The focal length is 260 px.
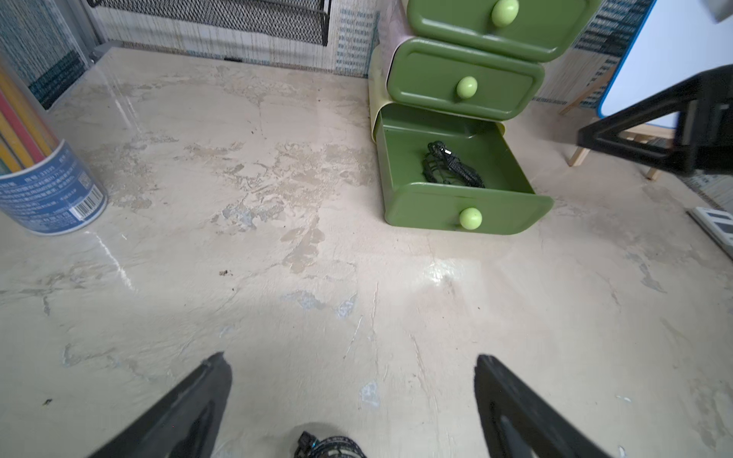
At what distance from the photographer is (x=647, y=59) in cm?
39.4

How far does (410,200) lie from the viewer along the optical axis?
0.928 feet

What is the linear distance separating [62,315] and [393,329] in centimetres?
27.3

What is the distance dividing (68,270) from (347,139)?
0.34 m

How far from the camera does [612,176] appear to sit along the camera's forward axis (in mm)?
482

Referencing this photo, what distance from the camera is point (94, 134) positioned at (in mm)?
317

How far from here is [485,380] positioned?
93 millimetres

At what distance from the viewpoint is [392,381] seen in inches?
8.57

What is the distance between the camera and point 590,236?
372 mm

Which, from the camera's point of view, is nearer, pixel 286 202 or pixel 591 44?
pixel 286 202

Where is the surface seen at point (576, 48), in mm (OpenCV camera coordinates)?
(514, -377, 590)

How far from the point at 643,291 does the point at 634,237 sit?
0.340 ft

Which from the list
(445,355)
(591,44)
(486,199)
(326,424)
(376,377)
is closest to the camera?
(326,424)

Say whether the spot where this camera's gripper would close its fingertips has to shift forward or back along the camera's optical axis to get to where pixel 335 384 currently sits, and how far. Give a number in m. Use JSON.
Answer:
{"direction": "forward", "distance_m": 0.114}

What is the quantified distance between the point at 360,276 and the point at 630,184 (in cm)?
56.2

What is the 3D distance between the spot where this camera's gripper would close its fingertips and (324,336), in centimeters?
14.3

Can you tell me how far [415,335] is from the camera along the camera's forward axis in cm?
24.3

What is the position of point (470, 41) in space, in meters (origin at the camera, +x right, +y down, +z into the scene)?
(0.128, -0.186, 0.281)

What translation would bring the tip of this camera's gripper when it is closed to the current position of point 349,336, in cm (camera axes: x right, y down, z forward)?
(-0.4, 4.6, 13.8)

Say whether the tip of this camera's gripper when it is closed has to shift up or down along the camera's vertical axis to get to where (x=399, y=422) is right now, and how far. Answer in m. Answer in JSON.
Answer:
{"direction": "down", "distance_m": 0.097}

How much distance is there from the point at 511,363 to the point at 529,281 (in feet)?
0.34

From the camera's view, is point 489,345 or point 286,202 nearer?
point 489,345

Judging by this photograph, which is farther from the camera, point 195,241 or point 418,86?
point 418,86

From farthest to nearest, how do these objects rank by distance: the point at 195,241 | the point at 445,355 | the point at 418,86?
the point at 418,86, the point at 195,241, the point at 445,355

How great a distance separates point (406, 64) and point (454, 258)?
0.729 ft

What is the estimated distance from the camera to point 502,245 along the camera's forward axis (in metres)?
0.33

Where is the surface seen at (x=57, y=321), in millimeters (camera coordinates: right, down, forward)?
(-232, 73, 200)
